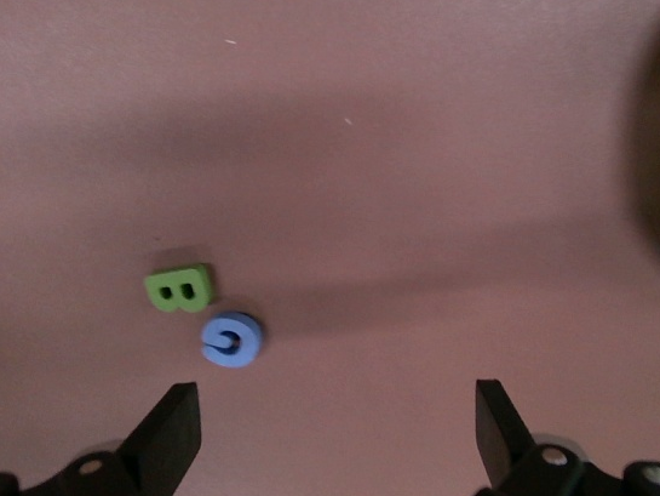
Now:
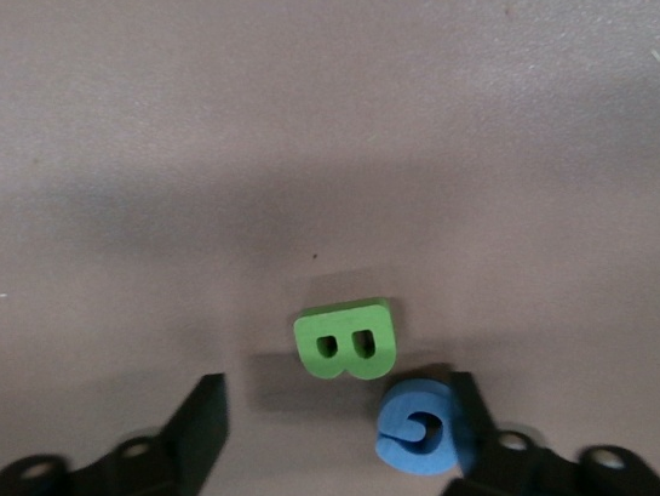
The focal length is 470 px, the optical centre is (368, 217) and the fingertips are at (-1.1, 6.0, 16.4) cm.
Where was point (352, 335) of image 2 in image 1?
[180, 286]
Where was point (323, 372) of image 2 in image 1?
[165, 308]
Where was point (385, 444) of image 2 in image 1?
[208, 349]
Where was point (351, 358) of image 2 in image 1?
[181, 299]
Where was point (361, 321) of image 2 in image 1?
[184, 278]
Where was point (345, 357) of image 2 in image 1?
[177, 299]
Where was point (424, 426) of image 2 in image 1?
[230, 339]
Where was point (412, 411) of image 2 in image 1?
[222, 330]
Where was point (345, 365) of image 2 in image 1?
[178, 304]
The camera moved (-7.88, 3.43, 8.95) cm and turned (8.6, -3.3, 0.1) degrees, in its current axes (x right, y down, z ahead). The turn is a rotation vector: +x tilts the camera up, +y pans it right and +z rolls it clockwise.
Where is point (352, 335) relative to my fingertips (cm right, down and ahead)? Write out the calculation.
Match in image 1: (180, 286)
Lens distortion: small
With the camera's turn undone = (180, 286) rotated by (-8.6, 3.3, -0.1) degrees = (205, 358)
Parallax in x = 205 - 352 = -147 px
Pixels from centre = 205 - 368 = -163 px
Depth = (focal length · move right - pixels from centre · move ahead) / parallax = (470 · (-7.88) - (-163) · 8.95) / (-147) = (-3703.6 - (-1458.85)) / (-147) = -2244.75 / (-147) = 15.3 cm
Right of the camera = (x - centre x) · depth / focal length = (352 - 368) · 15.3 / 470 = -0.5 cm
Down from the camera = (y - centre y) · depth / focal length = (335 - 217) · 15.3 / 470 = 3.8 cm
From the fingertips = (right, down, depth) - fingertips = (-0.5, 3.8, 15.3) - (-1.1, 6.0, 16.4) = (0.6, -2.2, -1.1) cm
Between the fingers? no
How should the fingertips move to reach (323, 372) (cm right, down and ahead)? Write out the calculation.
Match in image 1: (165, 308)
Lens distortion: small
With the camera's turn undone = (165, 308) rotated by (-8.6, 3.3, -0.1) degrees = (189, 381)
Parallax in x = 189 - 323 = -134 px
Pixels from centre = 189 - 368 = -179 px
Depth = (focal length · move right - pixels from centre · move ahead) / parallax = (470 · (-7.88) - (-179) · 8.95) / (-134) = (-3703.6 - (-1602.05)) / (-134) = -2101.55 / (-134) = 15.7 cm
Right of the camera = (x - centre x) · depth / focal length = (323 - 368) · 15.7 / 470 = -1.5 cm
Down from the camera = (y - centre y) · depth / focal length = (372 - 217) · 15.7 / 470 = 5.2 cm
From the fingertips = (right, down, depth) - fingertips = (-1.5, 5.2, 15.7) - (-1.1, 6.0, 16.4) = (-0.4, -0.8, -0.7) cm
Between the fingers? yes
